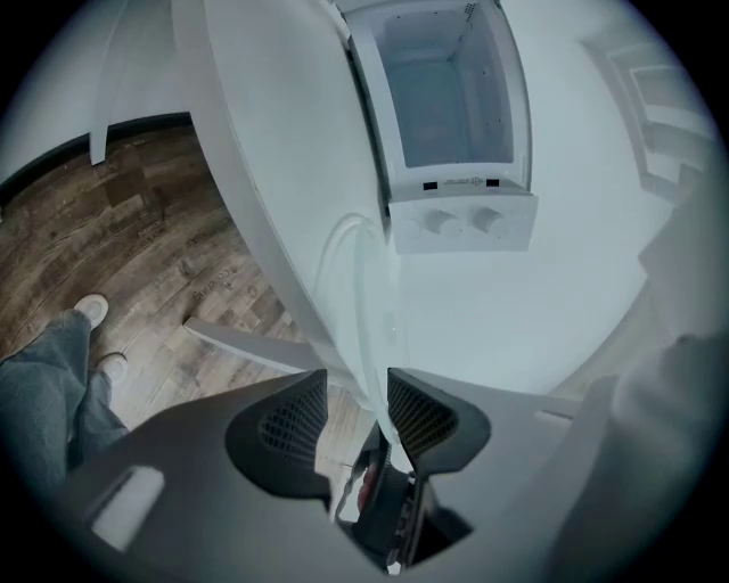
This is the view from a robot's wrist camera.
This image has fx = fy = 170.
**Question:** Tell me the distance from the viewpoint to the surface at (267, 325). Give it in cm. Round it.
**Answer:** 90 centimetres

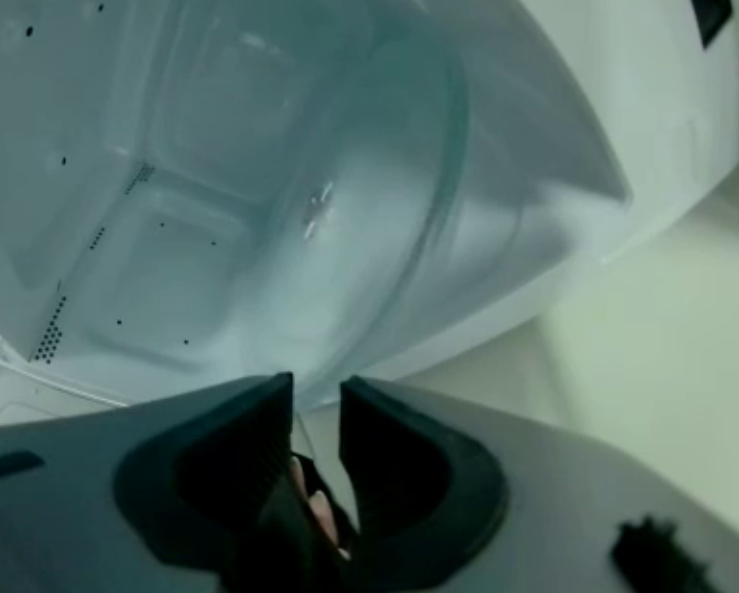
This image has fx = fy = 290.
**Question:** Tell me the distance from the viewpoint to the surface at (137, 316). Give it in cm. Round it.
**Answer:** 21 centimetres

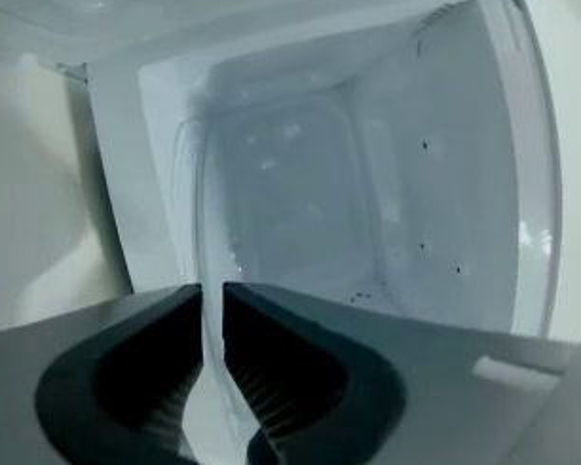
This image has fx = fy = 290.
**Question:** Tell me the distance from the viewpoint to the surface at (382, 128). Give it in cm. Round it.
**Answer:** 31 centimetres

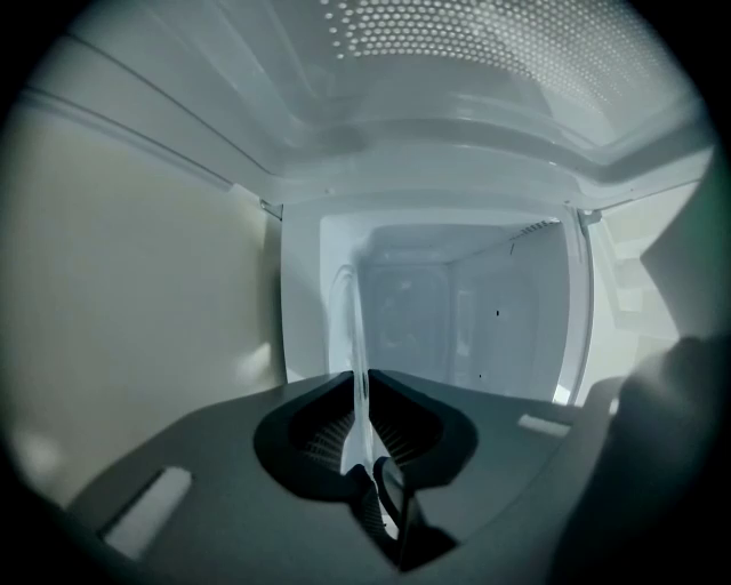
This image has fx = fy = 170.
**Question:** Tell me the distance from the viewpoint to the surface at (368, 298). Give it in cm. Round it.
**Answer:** 35 centimetres

